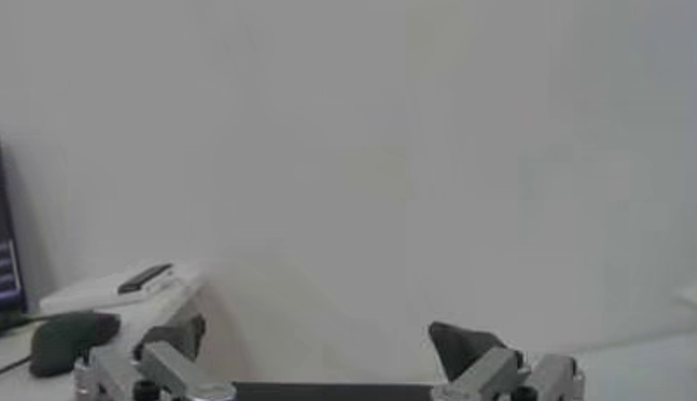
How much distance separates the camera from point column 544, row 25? 66.4 cm
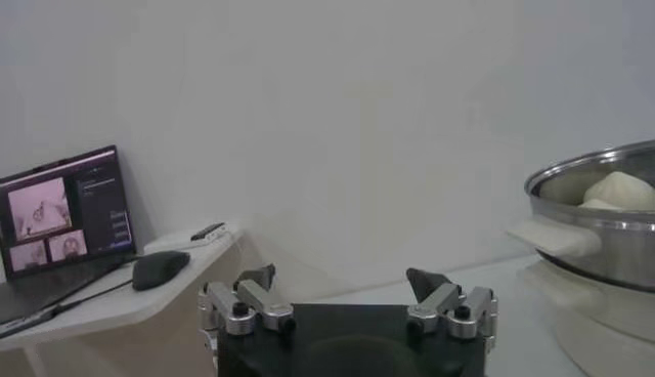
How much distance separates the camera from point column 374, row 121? 68.2 cm
